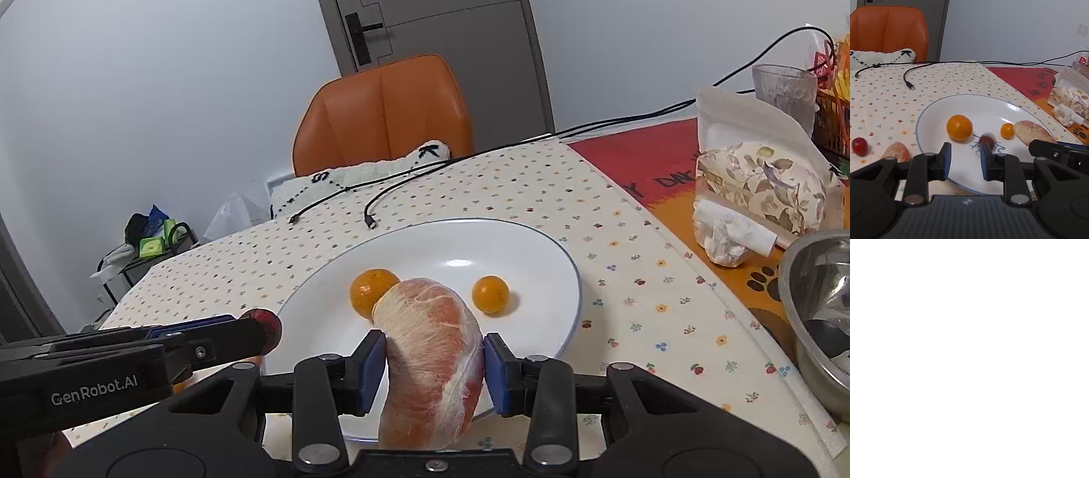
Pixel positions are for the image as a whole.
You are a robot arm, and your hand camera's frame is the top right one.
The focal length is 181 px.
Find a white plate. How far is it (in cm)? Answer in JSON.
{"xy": [932, 116], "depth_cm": 26.6}
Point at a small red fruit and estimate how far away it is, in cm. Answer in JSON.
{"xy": [859, 146], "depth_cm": 20.2}
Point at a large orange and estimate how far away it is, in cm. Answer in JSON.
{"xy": [959, 127], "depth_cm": 25.2}
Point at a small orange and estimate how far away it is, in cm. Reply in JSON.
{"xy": [1007, 130], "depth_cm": 28.6}
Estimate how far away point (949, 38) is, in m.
1.71
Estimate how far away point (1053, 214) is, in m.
0.05
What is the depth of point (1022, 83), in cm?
56.9
